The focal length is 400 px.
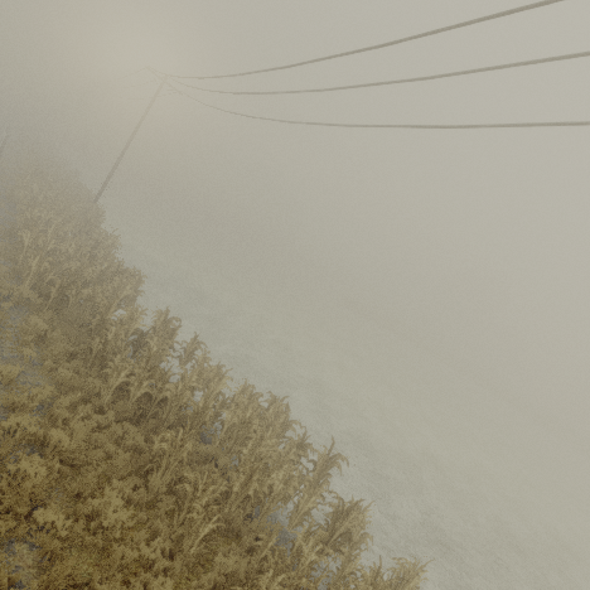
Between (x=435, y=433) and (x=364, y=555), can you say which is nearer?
(x=364, y=555)

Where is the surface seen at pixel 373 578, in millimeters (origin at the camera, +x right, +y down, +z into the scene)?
(1619, 5753, 8001)

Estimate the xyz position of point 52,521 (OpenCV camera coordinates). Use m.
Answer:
(-4.33, 4.09, 7.44)

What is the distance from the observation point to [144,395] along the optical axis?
39.1ft

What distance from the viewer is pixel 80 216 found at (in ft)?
91.0

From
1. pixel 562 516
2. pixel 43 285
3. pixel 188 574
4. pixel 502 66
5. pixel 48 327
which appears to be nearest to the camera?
pixel 502 66

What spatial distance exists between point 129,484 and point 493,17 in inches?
439

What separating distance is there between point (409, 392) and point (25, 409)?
99.5ft

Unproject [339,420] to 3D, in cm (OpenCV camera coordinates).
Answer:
(230, 631, 1995)

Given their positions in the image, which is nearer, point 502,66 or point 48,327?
point 502,66

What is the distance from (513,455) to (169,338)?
30974 millimetres

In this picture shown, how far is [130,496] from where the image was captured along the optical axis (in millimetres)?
8856

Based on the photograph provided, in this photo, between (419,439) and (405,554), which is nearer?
(405,554)

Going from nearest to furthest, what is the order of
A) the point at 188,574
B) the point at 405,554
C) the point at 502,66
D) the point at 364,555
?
1. the point at 502,66
2. the point at 188,574
3. the point at 364,555
4. the point at 405,554

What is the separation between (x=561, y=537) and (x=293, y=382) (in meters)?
16.0

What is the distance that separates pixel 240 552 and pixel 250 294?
31.5 metres

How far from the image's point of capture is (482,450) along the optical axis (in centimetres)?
2869

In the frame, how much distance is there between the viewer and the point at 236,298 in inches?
1354

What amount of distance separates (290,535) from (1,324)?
34.5ft

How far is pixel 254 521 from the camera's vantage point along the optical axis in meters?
9.28
